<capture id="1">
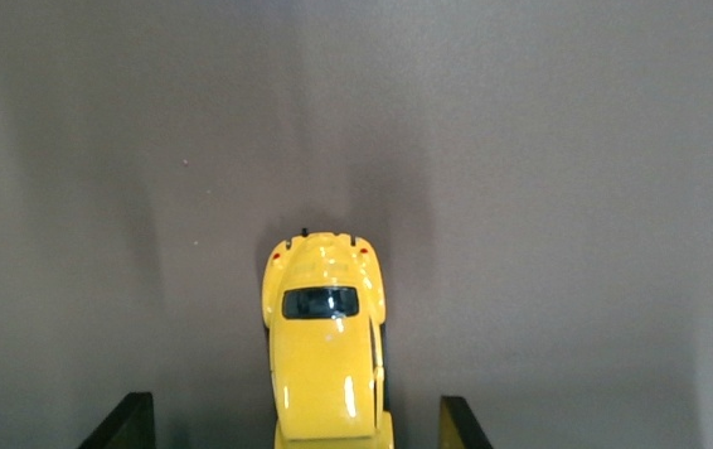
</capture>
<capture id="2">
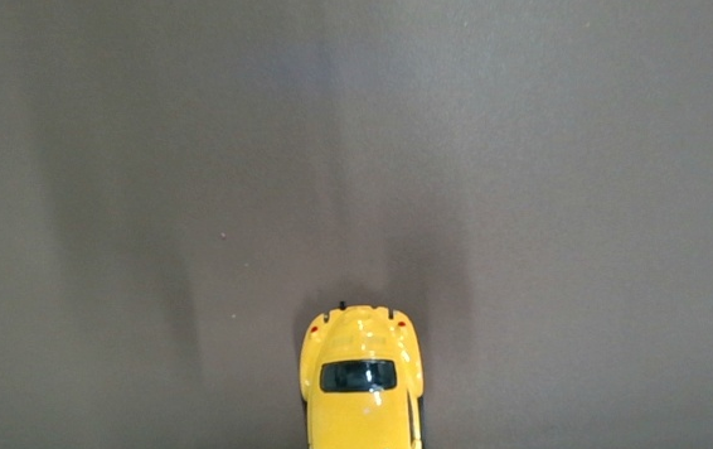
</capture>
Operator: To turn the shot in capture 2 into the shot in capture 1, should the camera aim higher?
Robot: No
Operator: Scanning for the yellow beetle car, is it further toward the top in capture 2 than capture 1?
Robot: No
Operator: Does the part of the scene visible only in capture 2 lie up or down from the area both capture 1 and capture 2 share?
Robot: Up
